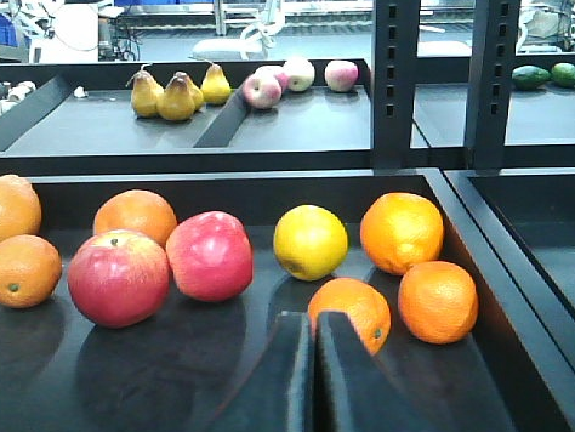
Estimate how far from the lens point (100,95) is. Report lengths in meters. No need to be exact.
Roughly 1.53 m.

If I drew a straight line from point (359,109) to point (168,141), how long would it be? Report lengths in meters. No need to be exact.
Roughly 0.43 m.

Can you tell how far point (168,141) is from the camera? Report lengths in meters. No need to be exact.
Roughly 1.16 m.

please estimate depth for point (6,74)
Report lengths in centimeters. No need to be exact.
Roughly 153 cm.

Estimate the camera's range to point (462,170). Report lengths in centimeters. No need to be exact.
Roughly 79 cm.

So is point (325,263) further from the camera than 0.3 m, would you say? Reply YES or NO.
YES.

